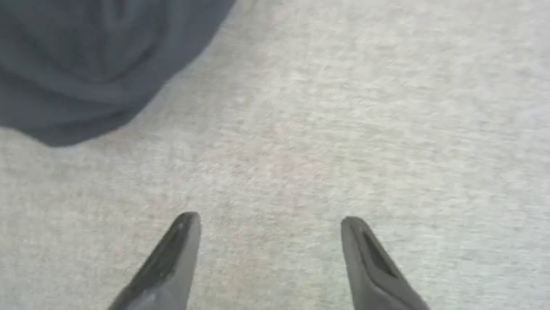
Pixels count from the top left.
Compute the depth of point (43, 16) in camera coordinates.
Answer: 126 mm
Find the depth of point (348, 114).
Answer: 136 mm
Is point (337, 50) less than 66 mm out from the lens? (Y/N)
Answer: N
